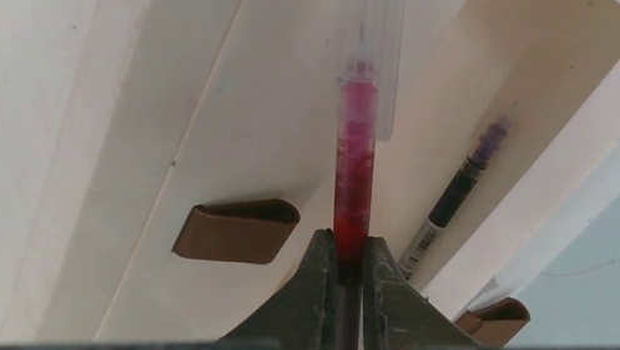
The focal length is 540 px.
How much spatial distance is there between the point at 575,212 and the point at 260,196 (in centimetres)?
10.1

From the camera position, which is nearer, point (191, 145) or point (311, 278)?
point (311, 278)

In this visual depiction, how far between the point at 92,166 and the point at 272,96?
0.046 meters

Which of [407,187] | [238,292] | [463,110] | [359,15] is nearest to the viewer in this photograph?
[359,15]

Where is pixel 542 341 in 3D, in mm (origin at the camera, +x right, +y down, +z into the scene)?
(136, 98, 301)

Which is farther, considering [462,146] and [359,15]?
[462,146]

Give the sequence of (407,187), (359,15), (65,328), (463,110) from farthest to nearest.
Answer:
(407,187), (463,110), (65,328), (359,15)

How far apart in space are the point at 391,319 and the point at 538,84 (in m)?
0.145

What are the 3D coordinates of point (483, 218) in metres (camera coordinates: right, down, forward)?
(0.056, 0.014, 0.167)

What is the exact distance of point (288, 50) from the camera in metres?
0.132

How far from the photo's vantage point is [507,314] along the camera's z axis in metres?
0.194

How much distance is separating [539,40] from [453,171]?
0.069 meters

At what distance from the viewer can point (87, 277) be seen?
0.155 m

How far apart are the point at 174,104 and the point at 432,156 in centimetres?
14.7

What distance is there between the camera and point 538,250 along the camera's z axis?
0.174 meters

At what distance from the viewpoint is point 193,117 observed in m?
0.132

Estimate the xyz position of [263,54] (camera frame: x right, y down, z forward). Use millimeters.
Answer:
(-11, -29, 129)

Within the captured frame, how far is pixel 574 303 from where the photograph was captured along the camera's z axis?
286 millimetres

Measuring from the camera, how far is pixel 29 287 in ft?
0.517

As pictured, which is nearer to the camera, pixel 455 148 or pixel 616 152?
pixel 616 152

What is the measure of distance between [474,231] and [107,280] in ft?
0.361

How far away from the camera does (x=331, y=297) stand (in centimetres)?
10.2

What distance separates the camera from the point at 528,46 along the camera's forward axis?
198 mm
